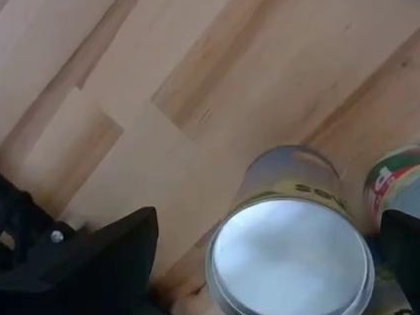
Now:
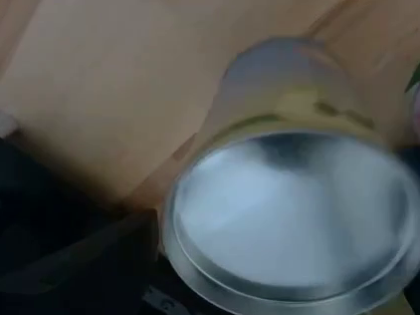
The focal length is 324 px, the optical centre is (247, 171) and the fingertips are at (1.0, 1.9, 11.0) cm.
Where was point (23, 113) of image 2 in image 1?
[92, 212]
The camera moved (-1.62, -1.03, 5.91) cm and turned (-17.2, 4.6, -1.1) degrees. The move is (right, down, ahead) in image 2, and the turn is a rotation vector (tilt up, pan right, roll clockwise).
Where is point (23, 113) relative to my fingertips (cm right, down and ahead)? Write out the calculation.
In image 1: (92, 212)
Lens distortion: small
Without the rotation = (92, 212) rotated by (17.2, -4.6, 1.1) degrees = (57, 110)
Disparity in x = 57 - 23 = 34 px
Pixels from centre = 57 - 247 = -190 px
Depth = (focal length * move right - pixels from centre * move ahead) / disparity = (324 * (-1.62) - (-190) * 5.91) / 34 = (-524.88 - (-1122.9)) / 34 = 598.02 / 34 = 17.6 cm
Right of the camera: about -12.4 cm
Down from the camera: about -3.2 cm
From the fingertips = (right, down, depth) - fingertips = (-12.4, -3.2, 17.6) - (1.0, 1.9, 11.0) = (-13.4, -5.1, 6.6) cm
If I closed now, would that point be between the fingertips? no
